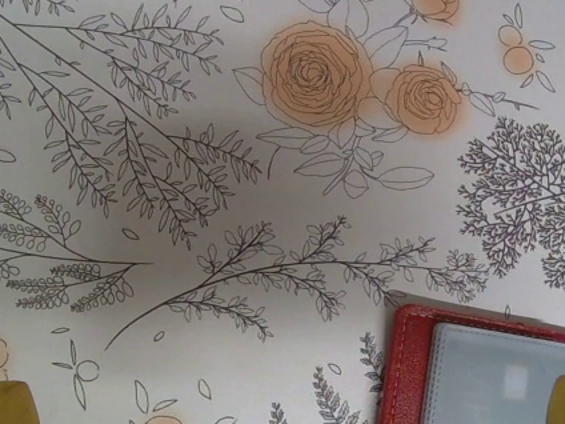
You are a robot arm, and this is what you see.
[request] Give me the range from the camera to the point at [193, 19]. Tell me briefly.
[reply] Maybe 0.181 m.
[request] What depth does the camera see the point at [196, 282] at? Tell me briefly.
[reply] Close to 0.169 m.
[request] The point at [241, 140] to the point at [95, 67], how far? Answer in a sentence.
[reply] It's about 0.055 m.
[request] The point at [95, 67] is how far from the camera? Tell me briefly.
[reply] 0.173 m.
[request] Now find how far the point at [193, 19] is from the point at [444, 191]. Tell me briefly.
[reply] About 0.107 m apart.
